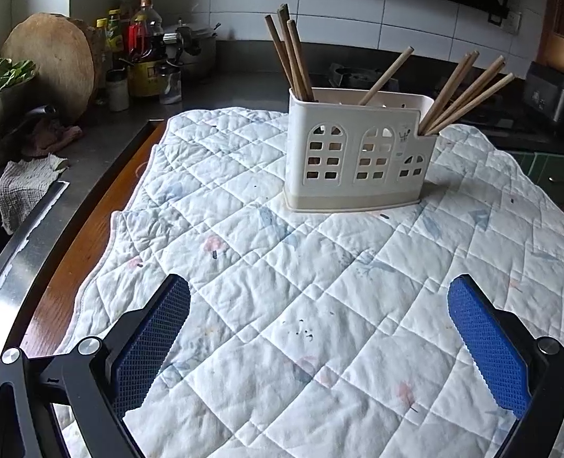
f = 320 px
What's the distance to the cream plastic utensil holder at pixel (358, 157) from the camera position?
Approximately 36.4 cm.

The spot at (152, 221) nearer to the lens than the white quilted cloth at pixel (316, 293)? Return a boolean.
False

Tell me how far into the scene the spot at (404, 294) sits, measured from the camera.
Approximately 30.4 cm.

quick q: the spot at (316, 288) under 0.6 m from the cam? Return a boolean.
True

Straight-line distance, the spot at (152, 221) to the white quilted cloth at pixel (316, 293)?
Approximately 20.9 cm.

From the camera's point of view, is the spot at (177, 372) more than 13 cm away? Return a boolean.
True

